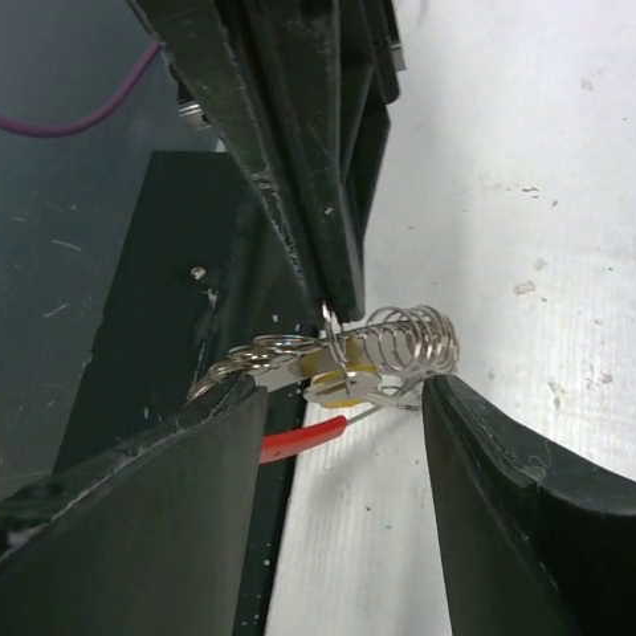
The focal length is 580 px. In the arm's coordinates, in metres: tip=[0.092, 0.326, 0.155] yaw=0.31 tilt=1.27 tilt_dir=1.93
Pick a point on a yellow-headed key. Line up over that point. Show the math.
Yellow-headed key: at (349, 375)
Going straight down, the gripper lands at: (396, 469)
Offset right in the image ≈ -0.002 m
Offset up in the image ≈ 0.011 m
Image right, in the arm's axes = (cos(yaw), sin(yaw)) = (cos(0.31), sin(0.31)) = (0.952, 0.305)
Image up, in the arm's axes = (-sin(yaw), cos(yaw)) = (-0.305, 0.952)
Move = offset right × image right + offset up × image up = -0.002 × (0.952, 0.305) + 0.011 × (-0.305, 0.952) = (-0.005, 0.010) m
Goal = tip + move = (0.092, 0.326) + (-0.005, 0.010) = (0.087, 0.336) m
Distance to move = √((-0.005)² + 0.010²) = 0.011 m
Lined up before moving (within 0.02 m)? 0.011 < 0.02, so yes
